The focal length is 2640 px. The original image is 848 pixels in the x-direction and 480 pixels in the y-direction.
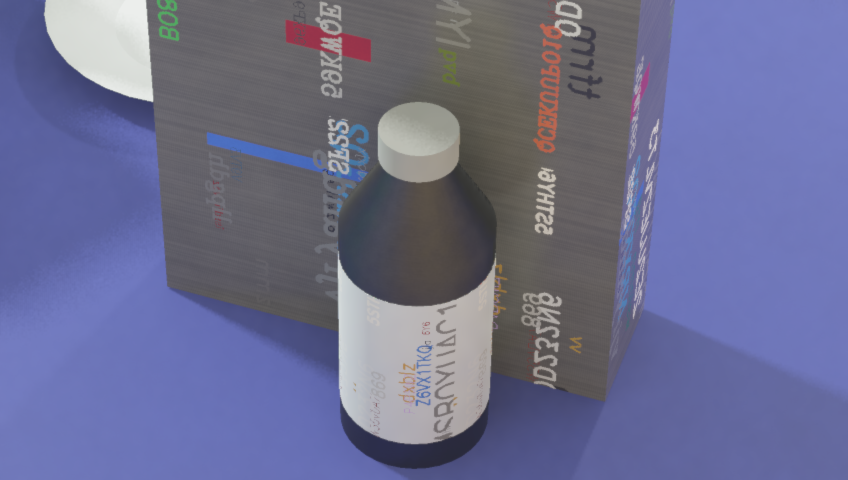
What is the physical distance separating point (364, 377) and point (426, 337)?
39 millimetres

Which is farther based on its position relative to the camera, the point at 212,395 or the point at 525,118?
the point at 212,395

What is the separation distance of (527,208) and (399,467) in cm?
11.9

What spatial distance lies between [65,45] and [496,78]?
12.04 inches

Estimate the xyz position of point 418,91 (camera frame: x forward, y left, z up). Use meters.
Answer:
(1.003, 0.002, 0.056)

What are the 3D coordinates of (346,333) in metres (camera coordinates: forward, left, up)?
(1.026, 0.030, -0.036)

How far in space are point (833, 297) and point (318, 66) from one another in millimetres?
262

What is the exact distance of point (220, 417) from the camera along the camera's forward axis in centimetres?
107.5

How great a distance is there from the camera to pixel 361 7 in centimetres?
98.5

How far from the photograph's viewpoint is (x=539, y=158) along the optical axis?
3.297ft

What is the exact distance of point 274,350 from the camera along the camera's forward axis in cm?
110.2

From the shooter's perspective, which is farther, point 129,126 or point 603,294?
point 129,126

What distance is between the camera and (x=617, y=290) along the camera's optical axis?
1.044 metres

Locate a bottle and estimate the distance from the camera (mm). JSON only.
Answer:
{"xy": [416, 296], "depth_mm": 989}

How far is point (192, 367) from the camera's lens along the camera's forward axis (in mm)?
1095

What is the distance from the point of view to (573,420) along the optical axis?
107.6cm

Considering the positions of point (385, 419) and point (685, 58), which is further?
point (685, 58)

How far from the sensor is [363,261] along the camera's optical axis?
98.7 cm
